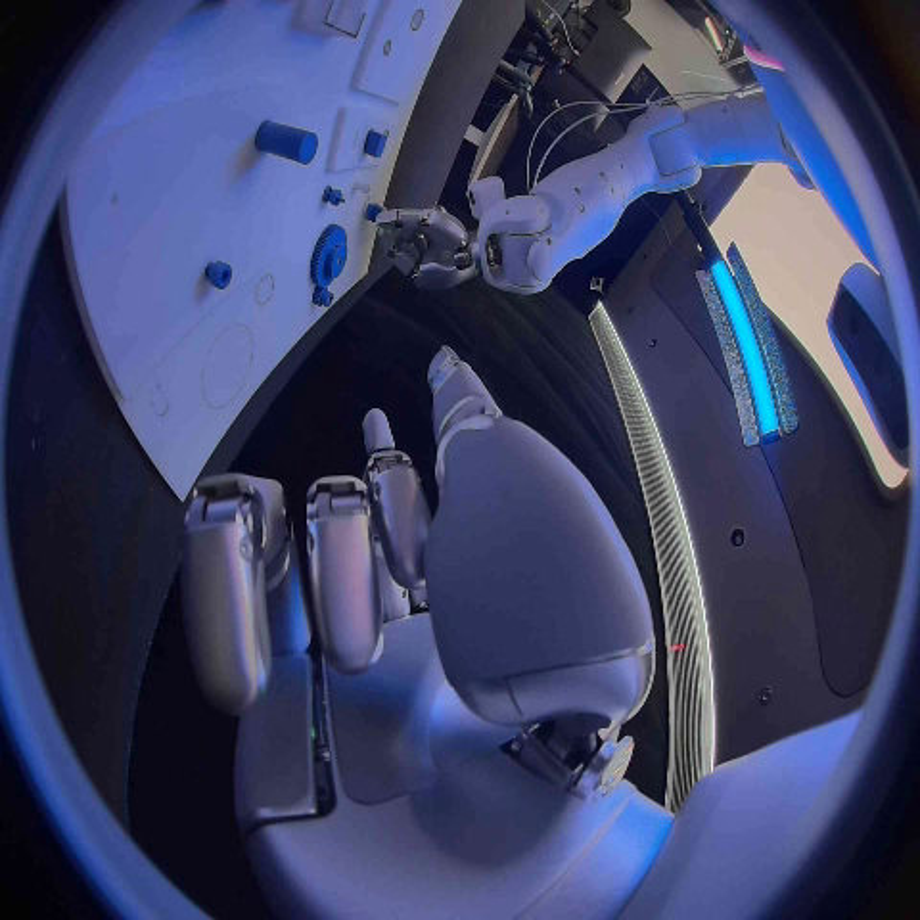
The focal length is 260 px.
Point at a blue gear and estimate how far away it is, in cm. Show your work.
Location: (330, 253)
Edges: (314, 301), (339, 226)
Span in the image = √((339 − 314)² + (301 − 226)²) = 79 px
Physical span ≈ 7.4 cm
Distance from the camera = focal length × physical span ÷ span in the image = 260 × 7.4 ÷ 79 = 24.4 cm
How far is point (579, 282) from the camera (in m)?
2.669
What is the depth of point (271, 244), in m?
0.148
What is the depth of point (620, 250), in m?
2.295
